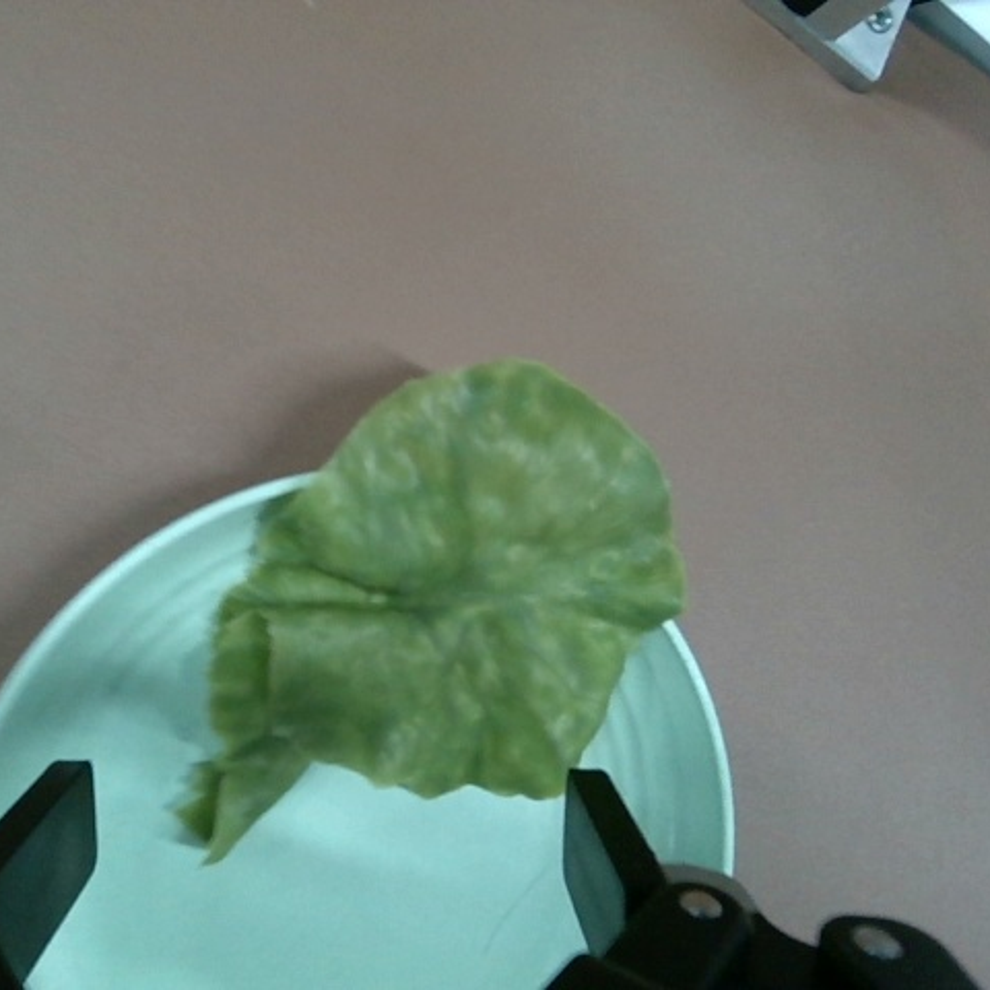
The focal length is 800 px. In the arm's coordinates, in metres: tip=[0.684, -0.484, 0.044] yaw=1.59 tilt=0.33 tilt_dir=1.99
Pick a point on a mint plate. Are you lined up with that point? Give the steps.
Mint plate: pixel (110, 683)
Where the gripper would land: (298, 762)
Error right in the image ~ -0.045 m
Error up in the image ~ 0.022 m
Image right, in the arm's axes = (cos(yaw), sin(yaw)) = (cos(1.59), sin(1.59)) = (-0.019, 1.000)
Image up, in the arm's axes = (-sin(yaw), cos(yaw)) = (-1.000, -0.019)
Move = error right * image right + error up * image up = -0.045 * (-0.019, 1.000) + 0.022 * (-1.000, -0.019) = (-0.021, -0.045) m
New position = tip + move = (0.684, -0.484) + (-0.021, -0.045) = (0.663, -0.529) m
Distance to move = sqrt((-0.021)**2 + (-0.045)**2) = 0.050 m
Lined up (within 0.02 m)? 0.050 >= 0.02, so no
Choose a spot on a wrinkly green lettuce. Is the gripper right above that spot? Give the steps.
Wrinkly green lettuce: pixel (458, 588)
Where the gripper would land: (298, 762)
Error right in the image ~ 0.038 m
Error up in the image ~ 0.042 m
Image right, in the arm's axes = (cos(yaw), sin(yaw)) = (cos(1.59), sin(1.59)) = (-0.019, 1.000)
Image up, in the arm's axes = (-sin(yaw), cos(yaw)) = (-1.000, -0.019)
Move = error right * image right + error up * image up = 0.038 * (-0.019, 1.000) + 0.042 * (-1.000, -0.019) = (-0.043, 0.037) m
New position = tip + move = (0.684, -0.484) + (-0.043, 0.037) = (0.641, -0.447) m
Distance to move = sqrt((-0.043)**2 + 0.037**2) = 0.057 m
Lined up (within 0.02 m)? 0.057 >= 0.02, so no
